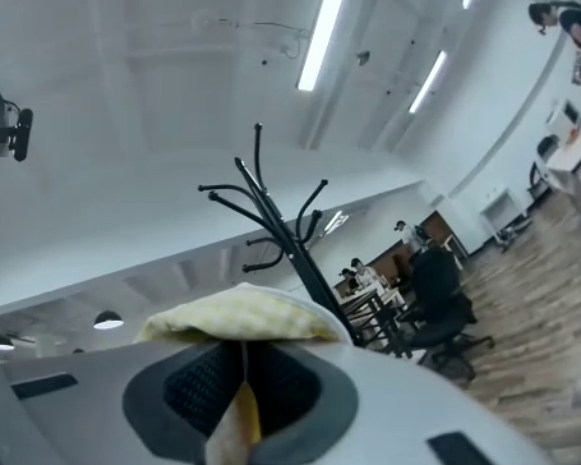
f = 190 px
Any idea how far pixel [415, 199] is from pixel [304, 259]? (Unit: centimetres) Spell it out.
Five hundred seven centimetres
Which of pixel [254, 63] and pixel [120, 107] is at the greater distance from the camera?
Pixel [254, 63]
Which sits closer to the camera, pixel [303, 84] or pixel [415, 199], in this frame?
Pixel [303, 84]
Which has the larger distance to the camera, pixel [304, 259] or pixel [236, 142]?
Pixel [236, 142]
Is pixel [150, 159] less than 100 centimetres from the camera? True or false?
False
